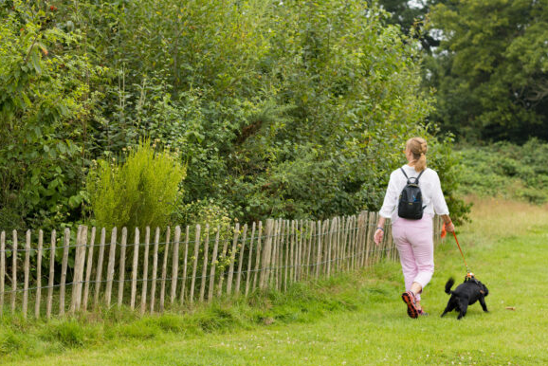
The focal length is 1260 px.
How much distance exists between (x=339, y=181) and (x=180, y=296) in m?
6.34

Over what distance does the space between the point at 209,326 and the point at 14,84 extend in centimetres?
333

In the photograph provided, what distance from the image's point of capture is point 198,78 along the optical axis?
18.2 metres

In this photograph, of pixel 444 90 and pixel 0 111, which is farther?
pixel 444 90

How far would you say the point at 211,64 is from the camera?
18150mm

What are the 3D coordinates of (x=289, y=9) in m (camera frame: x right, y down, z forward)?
(0.28, -3.10, 22.62)

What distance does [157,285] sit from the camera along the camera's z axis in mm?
14488

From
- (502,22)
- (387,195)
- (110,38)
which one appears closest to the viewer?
(387,195)

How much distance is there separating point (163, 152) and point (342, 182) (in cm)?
587

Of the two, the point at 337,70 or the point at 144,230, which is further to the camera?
the point at 337,70

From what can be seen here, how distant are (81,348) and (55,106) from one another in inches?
101

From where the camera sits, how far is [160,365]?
10.7 m

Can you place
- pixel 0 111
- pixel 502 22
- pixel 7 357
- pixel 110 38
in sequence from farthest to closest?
pixel 502 22 → pixel 110 38 → pixel 0 111 → pixel 7 357

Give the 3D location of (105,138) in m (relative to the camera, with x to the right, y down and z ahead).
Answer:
(-2.15, -0.56, 16.11)

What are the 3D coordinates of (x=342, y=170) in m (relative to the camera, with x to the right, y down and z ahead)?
(1.06, -0.20, 19.47)

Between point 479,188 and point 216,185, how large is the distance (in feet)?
130

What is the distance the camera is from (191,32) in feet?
59.3

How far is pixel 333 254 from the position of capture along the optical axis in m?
18.3

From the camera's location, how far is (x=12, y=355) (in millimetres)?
10750

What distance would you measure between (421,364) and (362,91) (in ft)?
39.3

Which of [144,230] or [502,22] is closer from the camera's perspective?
[144,230]

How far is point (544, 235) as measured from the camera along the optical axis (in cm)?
3450

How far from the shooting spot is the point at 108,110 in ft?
56.5
